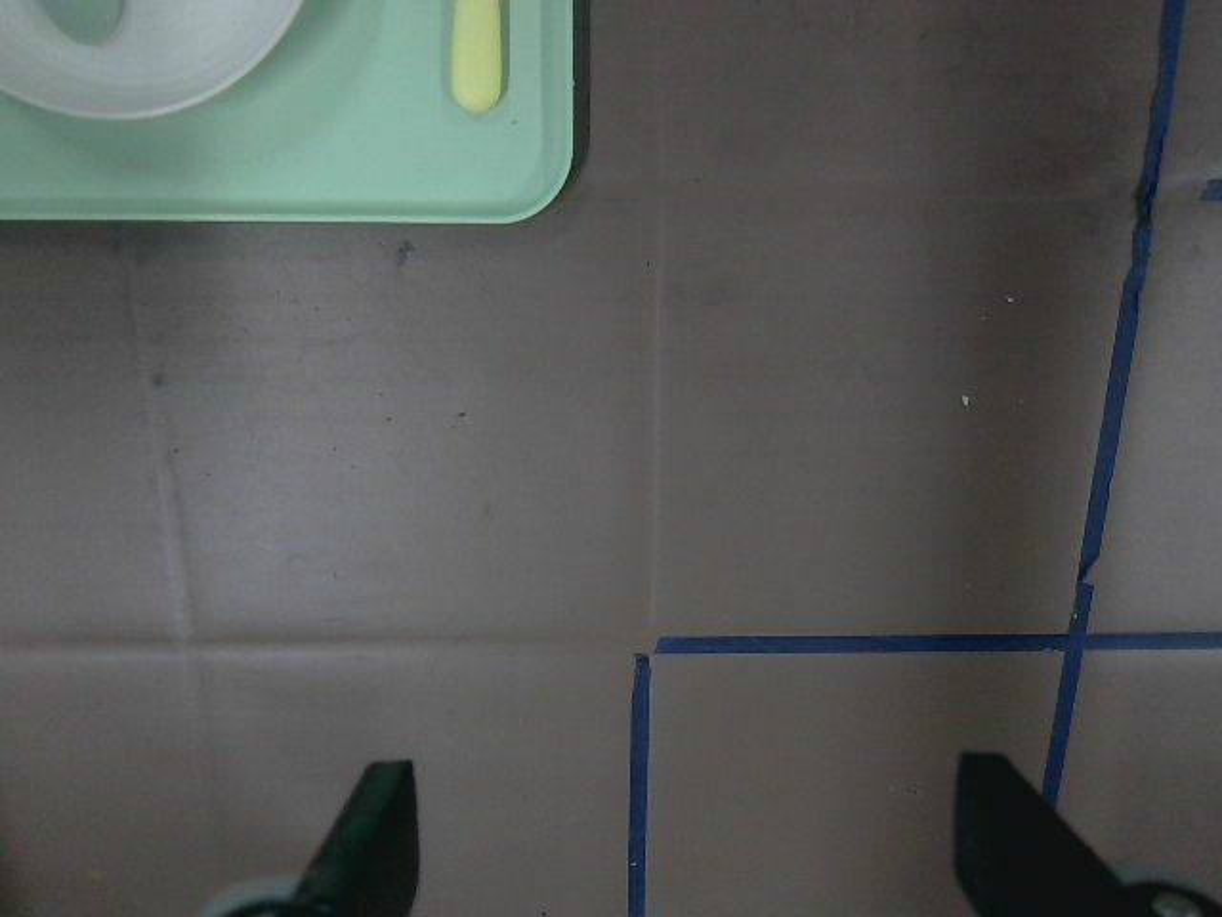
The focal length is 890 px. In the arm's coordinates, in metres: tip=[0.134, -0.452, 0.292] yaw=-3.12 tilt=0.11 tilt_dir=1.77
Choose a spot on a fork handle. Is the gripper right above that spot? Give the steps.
Fork handle: pixel (474, 60)
Going straight down, the gripper lands at: (630, 452)
Error right in the image ~ -0.066 m
Error up in the image ~ 0.182 m
Image right, in the arm's axes = (cos(yaw), sin(yaw)) = (cos(-3.12), sin(-3.12)) = (-1.000, -0.022)
Image up, in the arm's axes = (-sin(yaw), cos(yaw)) = (0.022, -1.000)
Move = error right * image right + error up * image up = -0.066 * (-1.000, -0.022) + 0.182 * (0.022, -1.000) = (0.070, -0.181) m
New position = tip + move = (0.134, -0.452) + (0.070, -0.181) = (0.204, -0.633) m
Distance to move = sqrt(0.070**2 + (-0.181)**2) = 0.194 m
Lined up (within 0.02 m)? 0.194 >= 0.02, so no
